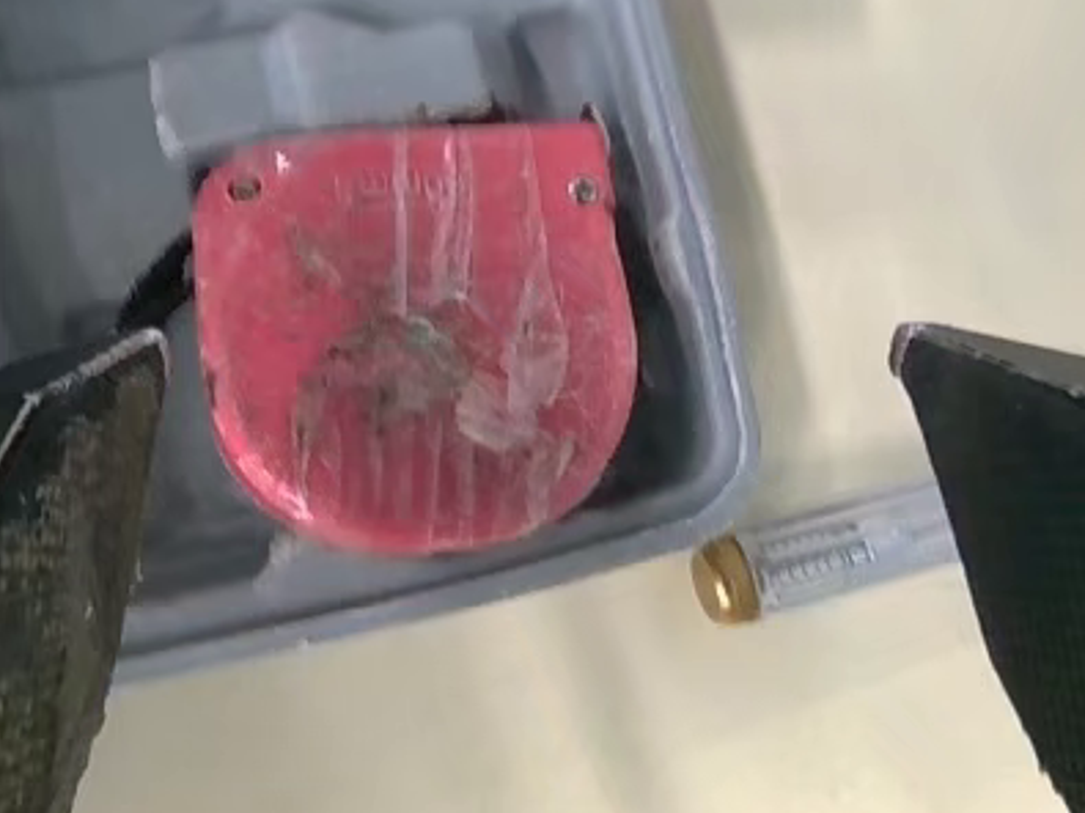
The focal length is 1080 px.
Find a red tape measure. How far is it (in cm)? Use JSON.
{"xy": [416, 366], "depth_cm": 14.7}
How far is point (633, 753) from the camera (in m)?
0.171
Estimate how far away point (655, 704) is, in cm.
17.1
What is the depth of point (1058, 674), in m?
0.077
